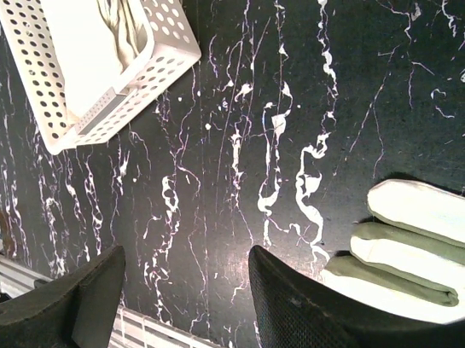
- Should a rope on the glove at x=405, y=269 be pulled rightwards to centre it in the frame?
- No
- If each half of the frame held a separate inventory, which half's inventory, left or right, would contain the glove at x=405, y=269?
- Right
